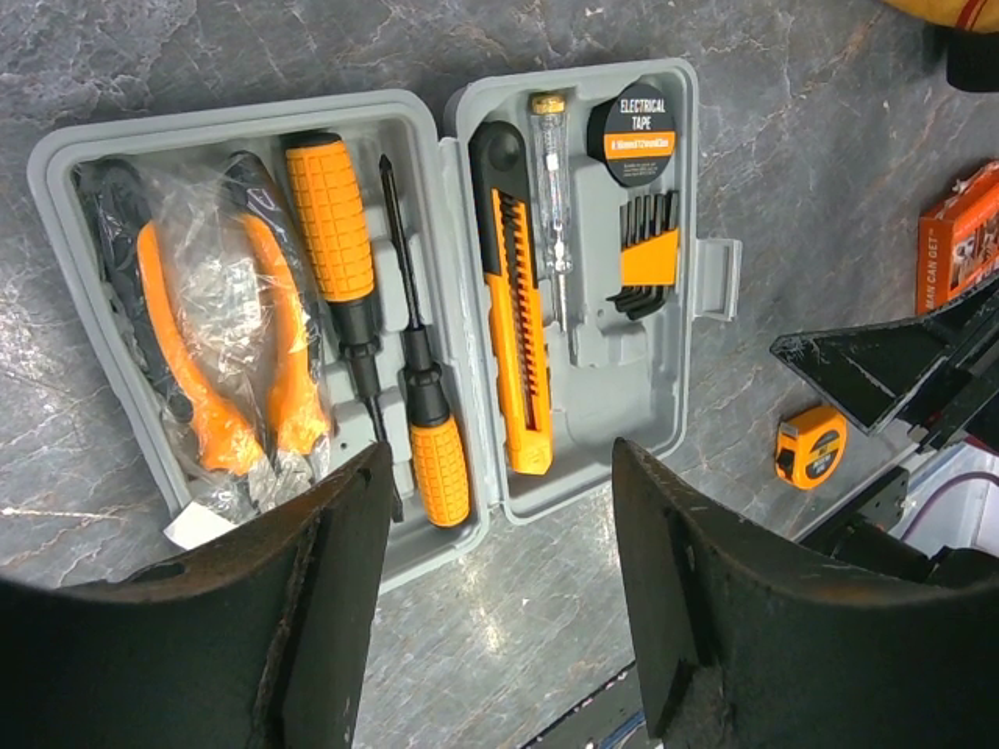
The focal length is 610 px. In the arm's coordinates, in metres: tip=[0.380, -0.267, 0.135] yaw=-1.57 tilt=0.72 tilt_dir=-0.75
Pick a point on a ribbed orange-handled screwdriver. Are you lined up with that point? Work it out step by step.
Ribbed orange-handled screwdriver: pixel (439, 453)
Going straight down, the gripper lands at: (365, 348)
Gap right in the image: about 0.028 m
Gap up in the image: about -0.052 m
Image right, in the arm's axes = (cos(yaw), sin(yaw)) = (cos(-1.57), sin(-1.57)) = (0.001, -1.000)
Image up, in the arm's axes = (-sin(yaw), cos(yaw)) = (1.000, 0.001)
Move = gap right * image right + gap up * image up = 0.028 * (0.001, -1.000) + (-0.052) * (1.000, 0.001) = (-0.052, -0.028) m
New position = tip + move = (0.380, -0.267) + (-0.052, -0.028) = (0.328, -0.295) m
Length of the move = sqrt((-0.052)^2 + (-0.028)^2) = 0.059 m
Lined up (within 0.02 m)? 0.059 >= 0.02, so no
